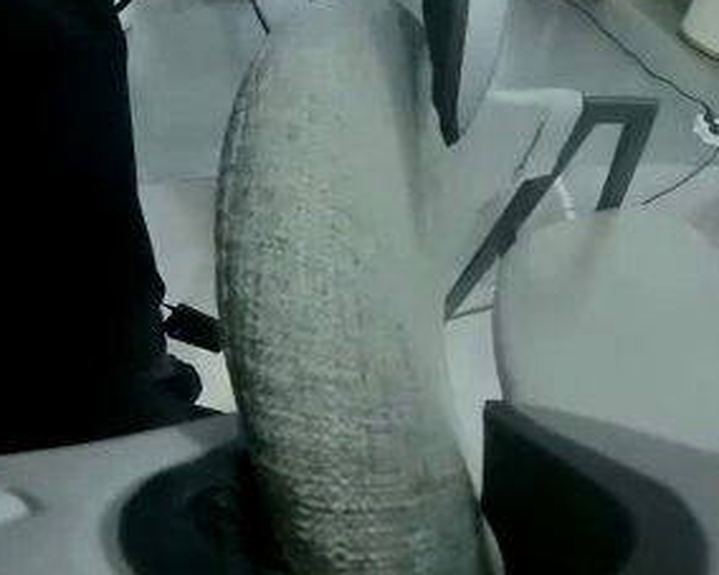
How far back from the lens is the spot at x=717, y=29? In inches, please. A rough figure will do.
That's 35 in.
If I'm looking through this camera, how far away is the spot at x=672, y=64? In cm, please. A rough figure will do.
I'd say 95 cm.
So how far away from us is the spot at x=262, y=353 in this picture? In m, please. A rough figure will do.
Around 0.08 m.
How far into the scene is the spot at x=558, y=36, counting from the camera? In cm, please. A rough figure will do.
Roughly 103 cm.
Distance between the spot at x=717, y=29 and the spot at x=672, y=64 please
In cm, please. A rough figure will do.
I'd say 35 cm.
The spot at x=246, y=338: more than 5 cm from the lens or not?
Yes.
